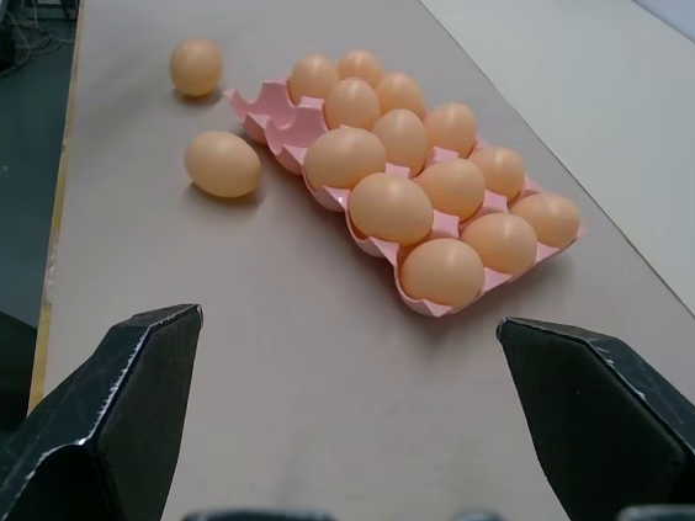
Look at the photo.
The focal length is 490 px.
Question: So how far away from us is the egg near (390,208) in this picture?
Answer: About 261 mm

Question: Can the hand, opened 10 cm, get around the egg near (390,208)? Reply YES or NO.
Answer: YES

